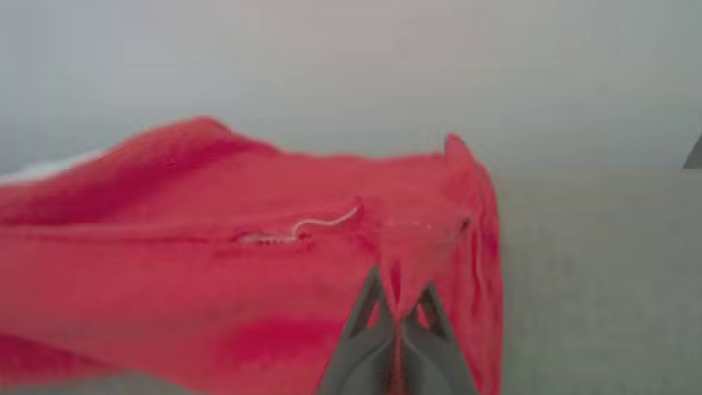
* **the spot at pixel <620, 330> z-depth:** 21 centimeters
* **the spot at pixel <646, 247> camera range:** 23 centimeters
* **measured depth of the spot at pixel <669, 375>:** 19 centimeters
